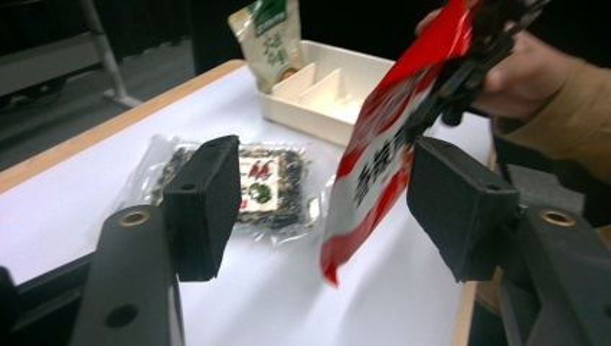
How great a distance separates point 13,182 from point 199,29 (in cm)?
125.7

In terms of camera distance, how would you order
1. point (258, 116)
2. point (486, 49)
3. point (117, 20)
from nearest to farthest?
point (486, 49) → point (258, 116) → point (117, 20)

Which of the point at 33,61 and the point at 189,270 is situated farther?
the point at 33,61

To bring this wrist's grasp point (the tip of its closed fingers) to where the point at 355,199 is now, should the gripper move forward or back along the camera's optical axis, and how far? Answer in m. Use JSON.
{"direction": "forward", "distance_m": 0.111}

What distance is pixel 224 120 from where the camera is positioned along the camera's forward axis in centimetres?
51.5

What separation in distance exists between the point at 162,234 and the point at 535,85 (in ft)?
1.14

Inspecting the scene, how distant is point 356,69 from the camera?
52.2 centimetres

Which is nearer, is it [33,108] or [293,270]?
[293,270]

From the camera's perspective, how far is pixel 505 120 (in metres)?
0.35

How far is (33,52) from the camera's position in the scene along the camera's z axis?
4.810ft

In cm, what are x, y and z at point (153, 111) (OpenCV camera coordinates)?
(-26.8, -10.9, 54.8)

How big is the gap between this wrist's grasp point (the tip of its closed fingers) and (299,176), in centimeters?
29.3

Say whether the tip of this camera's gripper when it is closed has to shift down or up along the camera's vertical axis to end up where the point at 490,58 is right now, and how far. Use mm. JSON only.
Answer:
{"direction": "up", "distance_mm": 90}

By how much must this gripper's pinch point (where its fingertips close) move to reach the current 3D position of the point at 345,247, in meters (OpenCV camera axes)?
(0.026, 0.062, 0.135)

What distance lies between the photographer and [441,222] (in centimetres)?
8.9

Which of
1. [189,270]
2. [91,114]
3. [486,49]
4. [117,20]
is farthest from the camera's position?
[117,20]

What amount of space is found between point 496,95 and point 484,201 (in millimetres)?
301

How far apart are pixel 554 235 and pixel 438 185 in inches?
1.21

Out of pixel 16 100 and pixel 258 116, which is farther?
pixel 16 100

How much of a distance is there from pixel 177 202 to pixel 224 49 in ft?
5.02

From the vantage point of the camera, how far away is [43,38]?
1740 millimetres

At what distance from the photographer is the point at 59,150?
0.46 metres

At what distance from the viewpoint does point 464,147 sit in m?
0.49

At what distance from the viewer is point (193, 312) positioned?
276 mm

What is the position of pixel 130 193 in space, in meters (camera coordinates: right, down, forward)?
(-0.208, 0.024, 0.370)

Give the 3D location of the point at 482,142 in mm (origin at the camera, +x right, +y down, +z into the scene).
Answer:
(284, -51, 500)

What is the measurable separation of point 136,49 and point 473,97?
2.63m
